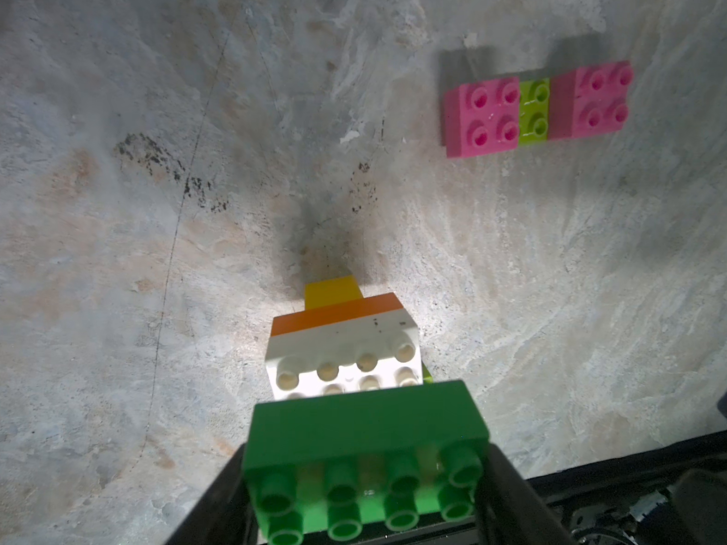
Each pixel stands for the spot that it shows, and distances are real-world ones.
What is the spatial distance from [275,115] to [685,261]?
1.058 ft

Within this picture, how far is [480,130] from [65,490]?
1.101ft

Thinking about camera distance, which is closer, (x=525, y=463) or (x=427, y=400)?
(x=427, y=400)

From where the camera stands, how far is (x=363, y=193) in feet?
0.612

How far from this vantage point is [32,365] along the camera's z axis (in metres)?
0.180

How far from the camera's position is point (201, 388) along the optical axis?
0.667 ft

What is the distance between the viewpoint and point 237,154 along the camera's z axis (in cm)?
16.9

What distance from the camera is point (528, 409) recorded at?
0.263 m

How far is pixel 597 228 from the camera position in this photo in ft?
0.734

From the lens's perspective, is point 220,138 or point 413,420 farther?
point 220,138

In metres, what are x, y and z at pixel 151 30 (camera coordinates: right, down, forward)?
(-0.100, -0.107, 0.148)

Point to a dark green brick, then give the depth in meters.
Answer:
(363, 456), 0.076 meters

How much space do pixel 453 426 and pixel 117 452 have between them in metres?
0.238

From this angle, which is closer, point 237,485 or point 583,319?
point 237,485

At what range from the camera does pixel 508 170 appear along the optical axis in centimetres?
20.0

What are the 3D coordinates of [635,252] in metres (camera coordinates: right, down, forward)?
(0.207, -0.014, 0.236)

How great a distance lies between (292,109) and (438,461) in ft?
0.541

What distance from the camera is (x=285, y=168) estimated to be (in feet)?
0.574
